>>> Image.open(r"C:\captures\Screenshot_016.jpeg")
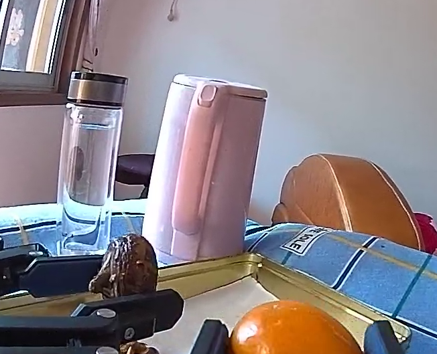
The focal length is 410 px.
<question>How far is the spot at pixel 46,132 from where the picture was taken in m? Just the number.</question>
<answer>1.96</answer>
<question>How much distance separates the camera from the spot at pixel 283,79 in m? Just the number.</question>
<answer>2.47</answer>
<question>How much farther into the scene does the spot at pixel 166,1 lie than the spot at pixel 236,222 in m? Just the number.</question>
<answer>1.95</answer>
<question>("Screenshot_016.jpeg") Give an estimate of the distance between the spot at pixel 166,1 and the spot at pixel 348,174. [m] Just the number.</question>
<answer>1.73</answer>
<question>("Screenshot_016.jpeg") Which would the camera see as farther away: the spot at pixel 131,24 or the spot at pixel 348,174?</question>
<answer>spot at pixel 131,24</answer>
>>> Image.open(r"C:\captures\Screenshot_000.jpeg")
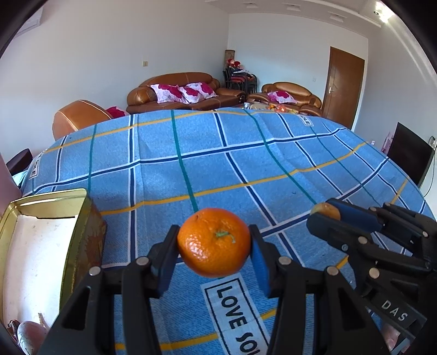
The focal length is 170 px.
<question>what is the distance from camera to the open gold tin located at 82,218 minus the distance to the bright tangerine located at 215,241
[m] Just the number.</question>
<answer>0.03</answer>
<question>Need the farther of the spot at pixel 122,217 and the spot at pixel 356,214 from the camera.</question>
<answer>spot at pixel 122,217</answer>
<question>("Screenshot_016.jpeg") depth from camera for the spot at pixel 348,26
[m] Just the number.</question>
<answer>2.37</answer>
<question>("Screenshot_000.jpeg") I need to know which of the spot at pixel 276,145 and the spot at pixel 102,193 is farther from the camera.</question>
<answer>spot at pixel 276,145</answer>
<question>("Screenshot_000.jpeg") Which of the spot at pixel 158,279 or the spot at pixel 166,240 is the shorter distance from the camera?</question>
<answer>spot at pixel 158,279</answer>
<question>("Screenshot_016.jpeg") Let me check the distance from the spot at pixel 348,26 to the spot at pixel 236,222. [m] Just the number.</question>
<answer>2.25</answer>
